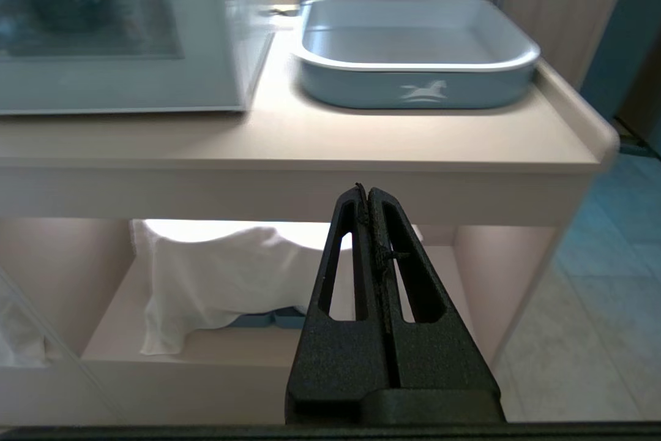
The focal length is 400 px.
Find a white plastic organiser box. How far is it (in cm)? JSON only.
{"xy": [396, 54], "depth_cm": 69.0}
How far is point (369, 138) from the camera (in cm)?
48.2
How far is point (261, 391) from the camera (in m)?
0.858
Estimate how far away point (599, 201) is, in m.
1.786
